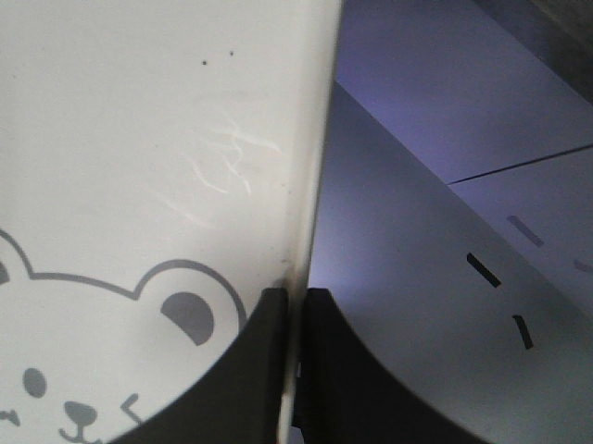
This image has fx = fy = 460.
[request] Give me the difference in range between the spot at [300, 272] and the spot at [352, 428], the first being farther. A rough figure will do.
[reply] About 63 millimeters further away.
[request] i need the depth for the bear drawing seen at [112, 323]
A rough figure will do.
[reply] 145 millimeters, roughly.
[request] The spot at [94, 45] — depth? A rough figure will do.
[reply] It's about 137 millimeters away.
